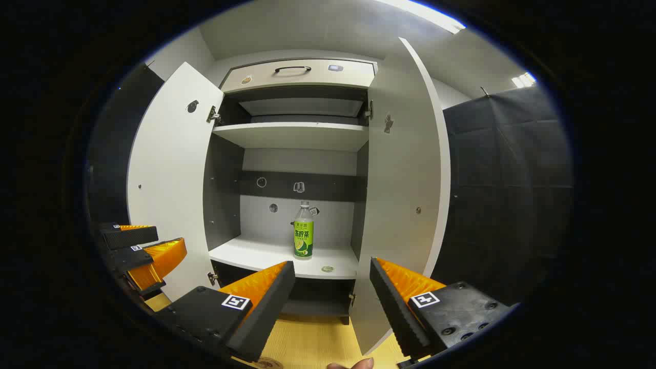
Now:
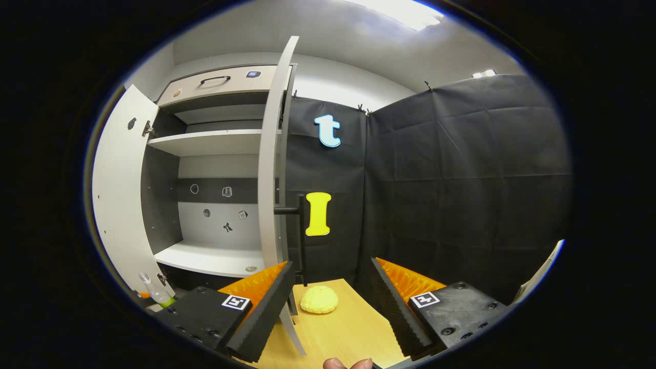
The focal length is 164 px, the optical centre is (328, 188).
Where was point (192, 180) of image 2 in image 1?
[259, 173]
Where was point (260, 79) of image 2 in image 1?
[342, 74]
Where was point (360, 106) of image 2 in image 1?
hidden
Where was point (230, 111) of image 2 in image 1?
[306, 104]
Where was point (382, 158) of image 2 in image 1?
hidden
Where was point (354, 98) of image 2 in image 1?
hidden
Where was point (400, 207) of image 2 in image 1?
[459, 211]
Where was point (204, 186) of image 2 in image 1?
[272, 180]
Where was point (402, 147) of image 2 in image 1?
[465, 152]
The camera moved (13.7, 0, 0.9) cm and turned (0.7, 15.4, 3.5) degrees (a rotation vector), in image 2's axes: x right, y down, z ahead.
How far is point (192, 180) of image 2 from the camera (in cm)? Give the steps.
Same point in image 1: (259, 173)
Lens distortion: too large to triangulate
Depth ~ 54.5 cm
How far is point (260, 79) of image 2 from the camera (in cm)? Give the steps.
Same point in image 1: (342, 74)
Lens distortion: too large to triangulate
Depth ~ 37.6 cm
